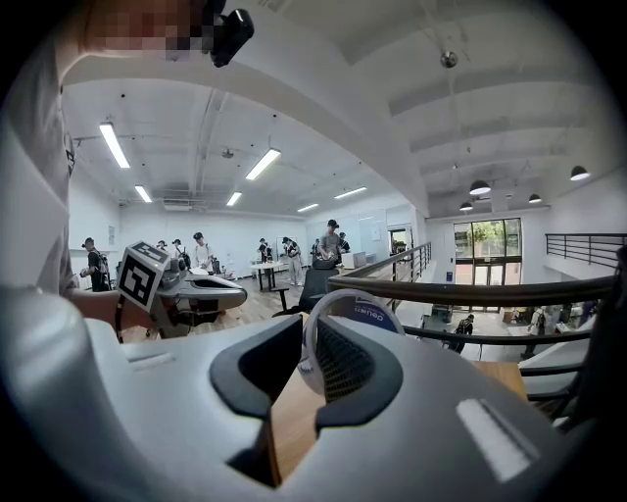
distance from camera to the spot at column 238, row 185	506cm
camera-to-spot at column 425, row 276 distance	382cm
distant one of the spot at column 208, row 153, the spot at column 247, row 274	the spot at column 247, row 274
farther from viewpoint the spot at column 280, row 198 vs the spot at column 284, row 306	the spot at column 280, row 198
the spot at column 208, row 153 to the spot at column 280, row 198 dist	429cm
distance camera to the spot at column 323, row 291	181cm
